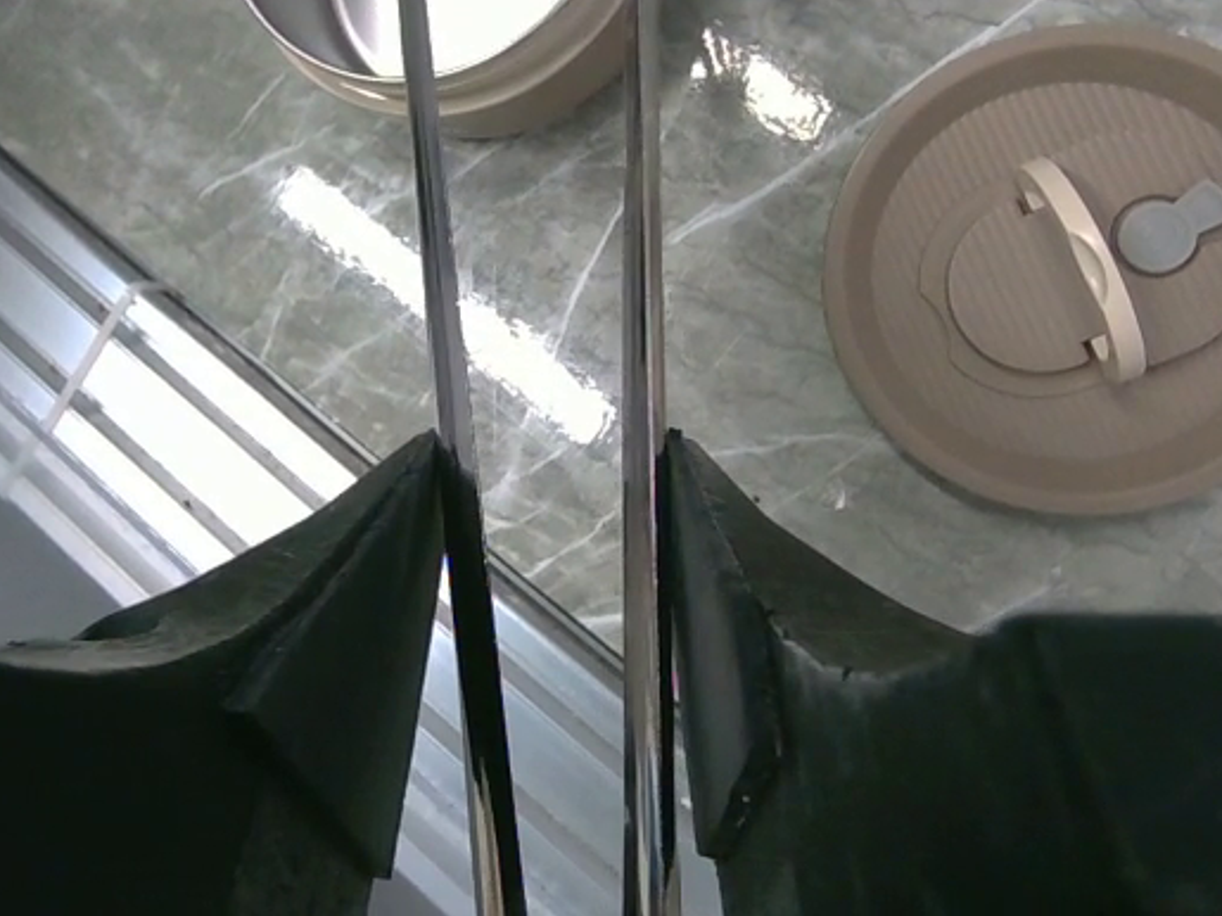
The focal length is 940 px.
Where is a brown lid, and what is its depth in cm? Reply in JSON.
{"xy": [1076, 243], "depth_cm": 19.0}
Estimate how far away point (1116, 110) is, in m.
0.219
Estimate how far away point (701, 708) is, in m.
0.099
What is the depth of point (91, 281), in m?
0.312
